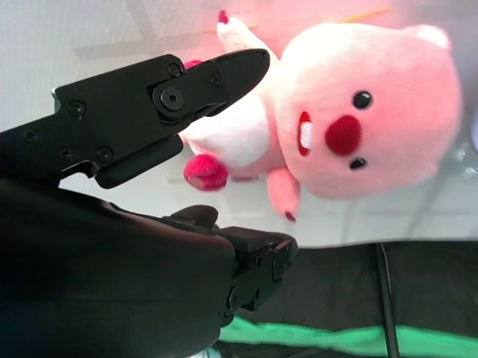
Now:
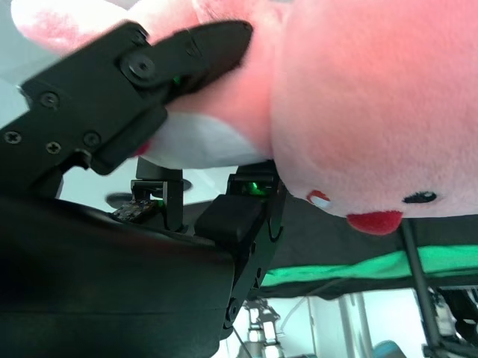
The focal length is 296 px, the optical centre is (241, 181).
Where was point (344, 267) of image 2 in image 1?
[327, 333]
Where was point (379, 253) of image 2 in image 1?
[360, 325]
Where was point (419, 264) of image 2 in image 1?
[395, 343]
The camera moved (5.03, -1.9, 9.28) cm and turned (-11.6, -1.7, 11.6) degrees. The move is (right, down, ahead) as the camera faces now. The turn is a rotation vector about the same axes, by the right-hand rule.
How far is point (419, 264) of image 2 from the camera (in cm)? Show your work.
In image 1: (395, 343)
Lens distortion: small
Corrected for the turn = (395, 343) rotated by (11.6, 1.7, -11.6) degrees = (417, 242)
Disparity in y = 242 - 264 = -22 px
Pixels from centre = 242 - 181 = 61 px
Depth = (focal length * move down - pixels from centre * move ahead) / disparity = (296 * (-1.9) - 61 * 9.28) / (-22) = (-562.4 - 566.08) / (-22) = -1128.48 / (-22) = 51.3 cm
